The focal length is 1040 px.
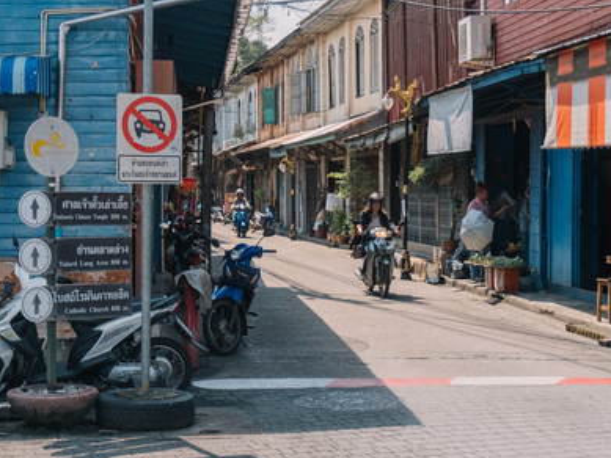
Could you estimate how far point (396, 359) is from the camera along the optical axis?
1163cm

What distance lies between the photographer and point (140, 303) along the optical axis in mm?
9414

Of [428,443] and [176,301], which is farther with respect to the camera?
[176,301]

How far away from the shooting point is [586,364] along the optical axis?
11469 mm

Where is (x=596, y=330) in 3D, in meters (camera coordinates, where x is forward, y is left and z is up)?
(13.56, -3.69, -1.28)

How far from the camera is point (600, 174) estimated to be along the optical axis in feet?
54.9

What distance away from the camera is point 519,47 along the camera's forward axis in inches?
732

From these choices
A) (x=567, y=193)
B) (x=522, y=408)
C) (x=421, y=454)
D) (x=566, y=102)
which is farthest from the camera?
(x=567, y=193)

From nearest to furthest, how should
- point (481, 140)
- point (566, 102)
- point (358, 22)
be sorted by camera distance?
point (566, 102) → point (481, 140) → point (358, 22)

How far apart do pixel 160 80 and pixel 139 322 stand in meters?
3.60

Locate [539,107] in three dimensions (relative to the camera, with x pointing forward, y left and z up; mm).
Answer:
(17487, -3903, 2041)

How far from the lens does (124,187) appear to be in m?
11.6

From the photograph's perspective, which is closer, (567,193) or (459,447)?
(459,447)

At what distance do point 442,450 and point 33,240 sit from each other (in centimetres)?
344

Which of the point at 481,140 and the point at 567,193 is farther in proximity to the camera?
the point at 481,140

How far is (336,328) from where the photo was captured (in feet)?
46.6

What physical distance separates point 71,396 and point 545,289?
1152cm

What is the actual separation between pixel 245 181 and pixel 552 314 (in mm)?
40528

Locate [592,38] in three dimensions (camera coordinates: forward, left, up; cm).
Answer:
(1233, -339, 226)

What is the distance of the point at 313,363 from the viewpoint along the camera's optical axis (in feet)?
37.6

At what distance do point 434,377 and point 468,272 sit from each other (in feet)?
32.3

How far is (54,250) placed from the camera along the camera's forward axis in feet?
26.6

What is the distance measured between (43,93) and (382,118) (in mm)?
16337
